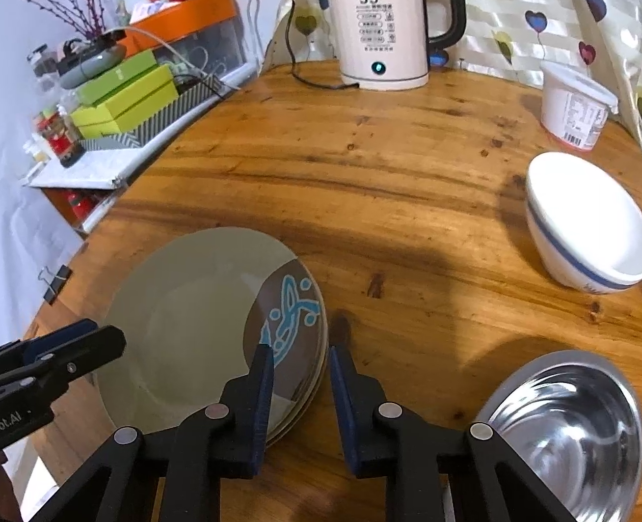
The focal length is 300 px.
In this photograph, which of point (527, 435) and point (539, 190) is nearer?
point (527, 435)

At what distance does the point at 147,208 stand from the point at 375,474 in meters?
0.33

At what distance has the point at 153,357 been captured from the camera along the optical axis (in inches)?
6.34

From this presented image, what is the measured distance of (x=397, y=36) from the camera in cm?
31.9

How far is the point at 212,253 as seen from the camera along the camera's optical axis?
0.629 feet

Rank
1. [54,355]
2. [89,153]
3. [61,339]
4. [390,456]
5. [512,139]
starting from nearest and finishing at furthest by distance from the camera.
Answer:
[390,456]
[54,355]
[61,339]
[512,139]
[89,153]

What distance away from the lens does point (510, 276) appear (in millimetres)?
181

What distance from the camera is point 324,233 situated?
227mm

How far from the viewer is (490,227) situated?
208 millimetres

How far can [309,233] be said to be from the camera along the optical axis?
0.23 meters

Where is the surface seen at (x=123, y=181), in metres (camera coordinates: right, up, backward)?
(-0.314, 0.132, -0.398)

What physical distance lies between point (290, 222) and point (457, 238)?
130 millimetres

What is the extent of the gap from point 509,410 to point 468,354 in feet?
0.17

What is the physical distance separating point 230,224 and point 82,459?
0.23 m

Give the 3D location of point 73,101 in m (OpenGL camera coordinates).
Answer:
(-0.610, 0.419, -0.488)

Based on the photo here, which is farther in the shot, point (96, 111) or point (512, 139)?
point (96, 111)

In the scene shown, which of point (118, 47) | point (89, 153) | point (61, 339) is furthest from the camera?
point (89, 153)

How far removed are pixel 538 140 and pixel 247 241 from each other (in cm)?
35.5

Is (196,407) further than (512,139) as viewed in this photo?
No

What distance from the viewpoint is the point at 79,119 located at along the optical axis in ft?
1.47

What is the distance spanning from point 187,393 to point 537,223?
8.90 inches

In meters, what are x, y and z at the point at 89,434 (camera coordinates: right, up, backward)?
(-0.170, -0.128, -0.146)

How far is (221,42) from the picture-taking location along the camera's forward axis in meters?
0.54
